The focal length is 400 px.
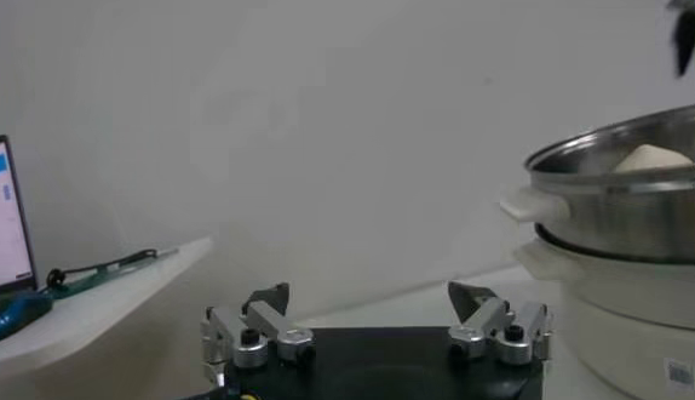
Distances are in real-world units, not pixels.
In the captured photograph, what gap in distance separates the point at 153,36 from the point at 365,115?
1.286 ft

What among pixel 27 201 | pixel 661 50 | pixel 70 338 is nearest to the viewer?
pixel 70 338

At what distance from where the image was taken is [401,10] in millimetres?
645

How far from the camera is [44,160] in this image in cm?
74.1

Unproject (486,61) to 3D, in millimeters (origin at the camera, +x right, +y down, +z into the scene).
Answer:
(228, -228, 649)

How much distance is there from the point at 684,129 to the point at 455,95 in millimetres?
308

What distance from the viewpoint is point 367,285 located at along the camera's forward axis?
739 millimetres

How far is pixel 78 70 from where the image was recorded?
703mm

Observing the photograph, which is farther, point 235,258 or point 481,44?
point 235,258

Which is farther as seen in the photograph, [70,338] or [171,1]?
[171,1]

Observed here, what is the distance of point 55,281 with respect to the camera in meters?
0.536

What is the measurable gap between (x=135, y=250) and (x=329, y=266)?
1.233ft

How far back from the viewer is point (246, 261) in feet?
2.447

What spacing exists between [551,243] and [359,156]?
37.5cm

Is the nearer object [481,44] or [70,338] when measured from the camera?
[70,338]

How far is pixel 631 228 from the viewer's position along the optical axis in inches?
11.85

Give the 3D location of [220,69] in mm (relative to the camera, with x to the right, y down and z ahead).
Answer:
(-219, -224, 683)

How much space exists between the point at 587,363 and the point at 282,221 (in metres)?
0.502

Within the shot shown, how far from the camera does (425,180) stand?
0.694 meters

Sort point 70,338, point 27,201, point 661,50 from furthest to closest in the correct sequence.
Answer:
1. point 27,201
2. point 661,50
3. point 70,338

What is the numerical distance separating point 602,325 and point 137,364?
2.702 feet

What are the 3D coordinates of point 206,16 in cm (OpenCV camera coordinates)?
(-24.0, -31.1, 67.0)

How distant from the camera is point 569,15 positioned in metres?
0.627
